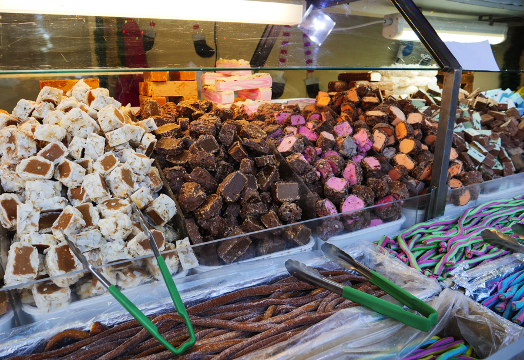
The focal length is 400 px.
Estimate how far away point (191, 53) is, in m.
0.841
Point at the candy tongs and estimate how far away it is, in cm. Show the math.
Location: (366, 297)
Opposite edges: (287, 260), (436, 320)
Size in pixels = sqrt((436 - 287)**2 + (320 - 260)**2) = 161 px
Real size ~ 26.0 cm
Distance from the camera = focal length * real size / size in pixels = 400 * 26.0 / 161 = 64.6 cm
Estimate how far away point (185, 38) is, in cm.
85.6
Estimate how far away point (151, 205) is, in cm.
82.1
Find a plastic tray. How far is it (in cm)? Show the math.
Location: (80, 304)
Opposite edges: (22, 319), (187, 273)
Size in pixels = sqrt((187 - 22)**2 + (319 - 273)**2) = 171 px
Real size ~ 27.9 cm
Distance from the camera = focal length * real size / size in pixels = 400 * 27.9 / 171 = 65.3 cm
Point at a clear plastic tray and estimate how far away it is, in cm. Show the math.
Location: (266, 256)
Opposite edges: (194, 272), (313, 245)
Size in pixels = sqrt((313 - 194)**2 + (272 - 245)**2) = 122 px
Real size ~ 25.3 cm
Distance from the camera = focal length * real size / size in pixels = 400 * 25.3 / 122 = 83.0 cm
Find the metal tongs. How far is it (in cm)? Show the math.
Location: (130, 304)
Opposite edges: (60, 230), (188, 347)
Size in pixels = sqrt((188 - 60)**2 + (347 - 230)**2) = 173 px
Real size ~ 25.0 cm
Distance from the camera = focal length * real size / size in pixels = 400 * 25.0 / 173 = 57.8 cm
